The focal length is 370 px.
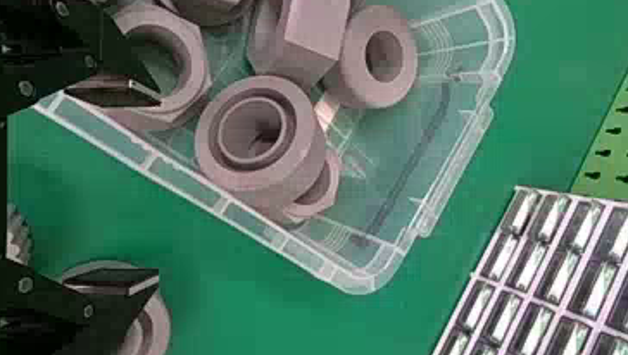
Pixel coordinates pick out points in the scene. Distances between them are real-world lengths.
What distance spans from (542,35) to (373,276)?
538 millimetres

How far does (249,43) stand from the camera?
1.111ft

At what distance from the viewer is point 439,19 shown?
14.14 inches

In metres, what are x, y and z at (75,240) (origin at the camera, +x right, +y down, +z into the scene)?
(-0.201, 0.053, 0.313)

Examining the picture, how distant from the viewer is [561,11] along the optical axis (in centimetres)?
60.9

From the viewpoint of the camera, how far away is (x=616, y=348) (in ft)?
1.30

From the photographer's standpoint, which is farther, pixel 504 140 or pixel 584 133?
pixel 584 133

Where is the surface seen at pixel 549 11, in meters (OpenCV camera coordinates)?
(0.377, -0.267, 0.593)

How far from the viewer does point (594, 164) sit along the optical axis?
0.68 metres

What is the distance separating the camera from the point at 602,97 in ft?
2.31

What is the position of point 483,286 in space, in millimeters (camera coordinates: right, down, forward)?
(254, 164, 546)

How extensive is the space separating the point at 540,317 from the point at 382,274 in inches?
12.46

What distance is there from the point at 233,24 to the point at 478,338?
0.50 m

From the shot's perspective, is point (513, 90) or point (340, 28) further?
point (513, 90)

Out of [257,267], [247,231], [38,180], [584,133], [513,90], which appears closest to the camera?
[247,231]

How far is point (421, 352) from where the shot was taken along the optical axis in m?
0.54

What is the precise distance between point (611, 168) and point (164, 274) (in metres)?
0.75

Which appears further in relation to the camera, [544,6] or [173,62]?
[544,6]

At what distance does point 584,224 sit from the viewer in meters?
0.49

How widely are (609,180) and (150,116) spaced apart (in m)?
0.74

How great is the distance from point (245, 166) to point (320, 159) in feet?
0.19

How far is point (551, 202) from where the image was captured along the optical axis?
1.771 feet

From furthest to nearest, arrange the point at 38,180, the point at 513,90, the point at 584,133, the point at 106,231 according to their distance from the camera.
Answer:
the point at 584,133, the point at 513,90, the point at 106,231, the point at 38,180
